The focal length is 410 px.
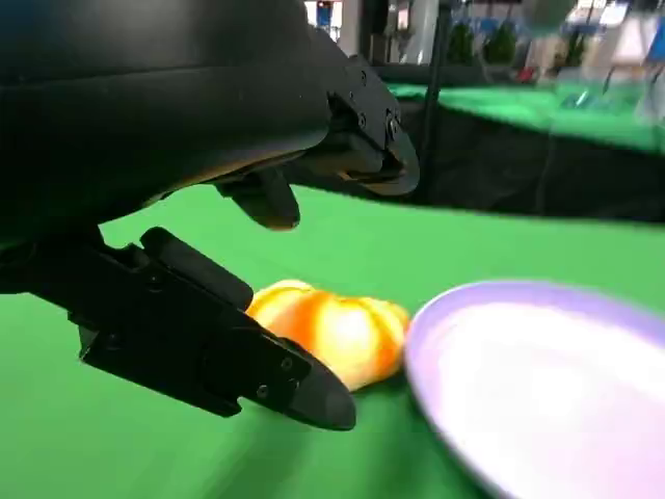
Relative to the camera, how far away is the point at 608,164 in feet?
2.675

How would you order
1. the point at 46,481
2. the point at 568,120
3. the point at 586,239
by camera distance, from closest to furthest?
the point at 46,481 < the point at 586,239 < the point at 568,120

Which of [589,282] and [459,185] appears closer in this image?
[589,282]

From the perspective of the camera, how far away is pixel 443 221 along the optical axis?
0.467m

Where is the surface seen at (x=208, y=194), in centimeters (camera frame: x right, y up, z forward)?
(-17.4, 7.6, 54.8)

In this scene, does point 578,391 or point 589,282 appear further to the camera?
point 589,282

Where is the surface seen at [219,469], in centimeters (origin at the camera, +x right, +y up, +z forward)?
(-5.4, -10.0, 18.5)

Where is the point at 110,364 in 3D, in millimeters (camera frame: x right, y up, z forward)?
(-45, -23, 81)

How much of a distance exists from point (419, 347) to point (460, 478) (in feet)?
0.246

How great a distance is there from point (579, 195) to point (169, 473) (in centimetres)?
91.3

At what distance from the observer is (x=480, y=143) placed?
0.867m

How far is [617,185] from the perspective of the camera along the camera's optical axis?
825 mm

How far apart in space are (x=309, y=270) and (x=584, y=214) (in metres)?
0.751

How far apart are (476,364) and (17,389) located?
0.265m

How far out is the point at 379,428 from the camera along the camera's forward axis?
0.207 metres

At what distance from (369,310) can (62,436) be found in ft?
0.546

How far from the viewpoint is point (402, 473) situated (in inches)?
7.26

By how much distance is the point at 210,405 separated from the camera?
94mm

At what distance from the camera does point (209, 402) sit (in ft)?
0.308

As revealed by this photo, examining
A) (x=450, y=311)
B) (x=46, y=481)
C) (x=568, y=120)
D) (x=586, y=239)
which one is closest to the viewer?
(x=46, y=481)

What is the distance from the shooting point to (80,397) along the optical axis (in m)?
0.224

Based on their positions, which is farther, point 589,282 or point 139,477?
point 589,282

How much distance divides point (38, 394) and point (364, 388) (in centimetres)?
18.1
